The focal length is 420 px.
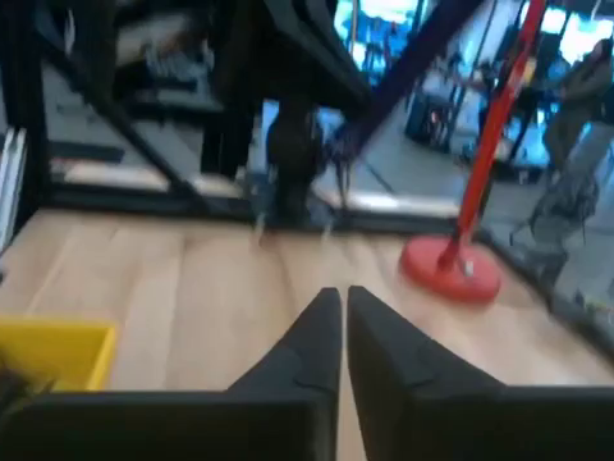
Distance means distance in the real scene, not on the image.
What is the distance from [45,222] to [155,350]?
0.29 metres

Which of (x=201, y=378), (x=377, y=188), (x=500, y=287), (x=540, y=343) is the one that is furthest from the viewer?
(x=377, y=188)

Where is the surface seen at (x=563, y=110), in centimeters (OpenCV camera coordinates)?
(248.5, -115.7, 399.9)

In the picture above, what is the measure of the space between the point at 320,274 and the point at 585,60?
15.103 feet

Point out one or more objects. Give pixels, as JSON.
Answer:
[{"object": "cable", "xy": [412, 65]}]

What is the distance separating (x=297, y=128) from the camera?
1.882ft

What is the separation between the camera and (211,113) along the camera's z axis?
42.14 inches

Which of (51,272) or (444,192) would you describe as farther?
(444,192)

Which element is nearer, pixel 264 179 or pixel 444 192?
pixel 264 179

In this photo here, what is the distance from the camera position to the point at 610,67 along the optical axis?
3.81m

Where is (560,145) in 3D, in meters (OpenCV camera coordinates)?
(2.491, -0.833, 4.050)

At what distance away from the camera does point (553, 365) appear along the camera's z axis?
487 mm

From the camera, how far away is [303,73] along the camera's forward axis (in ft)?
0.70

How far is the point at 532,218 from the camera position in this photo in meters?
3.05

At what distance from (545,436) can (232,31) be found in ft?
0.68

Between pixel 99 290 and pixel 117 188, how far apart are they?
0.24 m

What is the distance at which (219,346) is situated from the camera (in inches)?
16.26

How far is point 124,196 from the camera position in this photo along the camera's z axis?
2.047 feet
